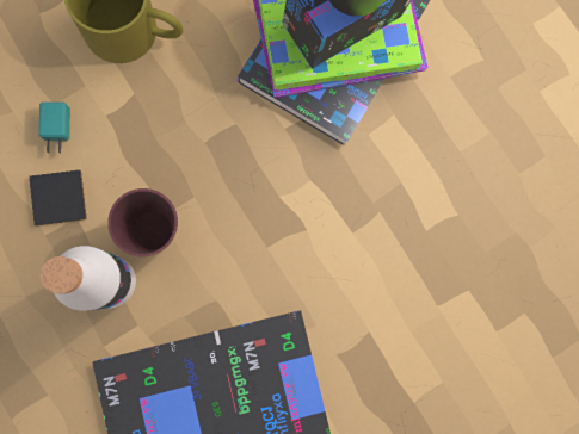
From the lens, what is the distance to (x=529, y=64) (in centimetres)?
86.2

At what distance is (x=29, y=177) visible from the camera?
78.9 centimetres

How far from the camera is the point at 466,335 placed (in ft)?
2.681

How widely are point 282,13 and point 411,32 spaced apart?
5.81 inches

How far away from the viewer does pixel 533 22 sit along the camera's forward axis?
869mm

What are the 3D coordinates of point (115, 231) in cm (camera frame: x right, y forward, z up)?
(-17.8, 71.7, -1.5)

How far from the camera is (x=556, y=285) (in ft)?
2.733

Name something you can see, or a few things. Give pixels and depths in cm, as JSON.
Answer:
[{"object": "cup", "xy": [142, 222], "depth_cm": 79.7}, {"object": "charger", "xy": [54, 122], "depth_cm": 78.1}, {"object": "mug", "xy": [112, 6], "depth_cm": 82.2}, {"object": "bottle", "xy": [88, 278], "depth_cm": 60.2}]

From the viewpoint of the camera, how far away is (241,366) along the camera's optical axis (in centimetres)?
78.2

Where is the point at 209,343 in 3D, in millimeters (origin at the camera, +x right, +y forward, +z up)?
(-89, 782, -142)

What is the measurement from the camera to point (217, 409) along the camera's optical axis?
2.540 ft

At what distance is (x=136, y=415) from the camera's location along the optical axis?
2.514 feet
